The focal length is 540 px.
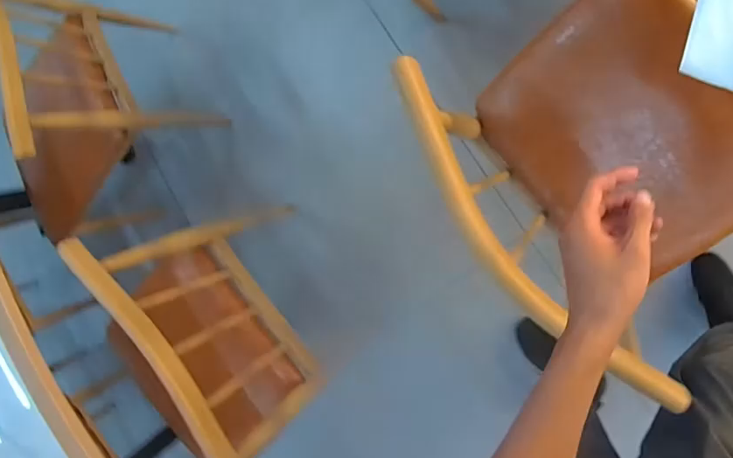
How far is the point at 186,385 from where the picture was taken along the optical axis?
0.733 metres

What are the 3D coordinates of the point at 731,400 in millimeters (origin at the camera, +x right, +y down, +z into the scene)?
(503, 258, 610)

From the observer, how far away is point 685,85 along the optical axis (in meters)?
0.663

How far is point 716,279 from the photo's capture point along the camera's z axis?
3.489 ft

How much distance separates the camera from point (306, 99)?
137.6cm

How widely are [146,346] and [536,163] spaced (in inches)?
25.83

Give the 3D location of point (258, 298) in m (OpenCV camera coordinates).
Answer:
(-0.220, 0.136, 1.056)

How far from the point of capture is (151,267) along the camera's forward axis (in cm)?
108.7

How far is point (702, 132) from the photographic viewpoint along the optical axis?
67.6 centimetres

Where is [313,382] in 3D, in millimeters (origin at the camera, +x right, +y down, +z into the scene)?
(-118, 305, 1061)

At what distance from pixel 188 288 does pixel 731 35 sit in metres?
0.994

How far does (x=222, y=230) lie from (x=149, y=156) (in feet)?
2.220

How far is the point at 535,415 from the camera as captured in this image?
1.172 feet

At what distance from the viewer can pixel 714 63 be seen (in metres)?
0.421

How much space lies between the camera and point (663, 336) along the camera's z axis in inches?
39.85
